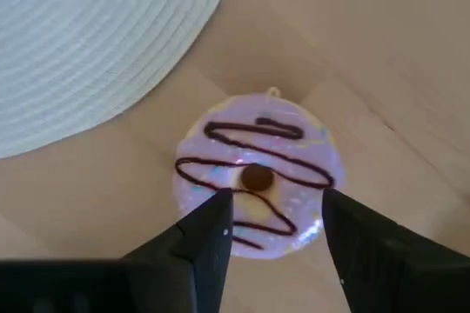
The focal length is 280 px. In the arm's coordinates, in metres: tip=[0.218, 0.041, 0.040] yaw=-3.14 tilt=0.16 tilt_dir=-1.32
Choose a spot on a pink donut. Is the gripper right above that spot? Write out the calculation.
Pink donut: pixel (257, 169)
Going straight down, the gripper lands at: (282, 193)
Offset right in the picture ≈ -0.011 m
Offset up in the picture ≈ 0.010 m
Picture right, in the arm's axes = (cos(yaw), sin(yaw)) = (cos(-3.14), sin(-3.14)) = (-1.000, -0.002)
Picture up, in the arm's axes = (-sin(yaw), cos(yaw)) = (0.002, -1.000)
Move = offset right × picture right + offset up × picture up = -0.011 × (-1.000, -0.002) + 0.010 × (0.002, -1.000) = (0.011, -0.010) m
Target = tip + move = (0.218, 0.041) + (0.011, -0.010) = (0.229, 0.031) m
Length of the move = √(0.011² + (-0.010)²) = 0.015 m
Lined up (within 0.02 m)? 0.015 < 0.02, so yes
